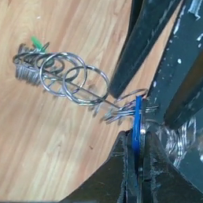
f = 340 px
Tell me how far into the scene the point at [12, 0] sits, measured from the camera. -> 43.1cm
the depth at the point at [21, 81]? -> 42.7cm
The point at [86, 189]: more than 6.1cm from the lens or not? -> yes
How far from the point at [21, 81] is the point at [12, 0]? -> 10.1cm
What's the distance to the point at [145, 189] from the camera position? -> 8.6cm
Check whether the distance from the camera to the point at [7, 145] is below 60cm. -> yes
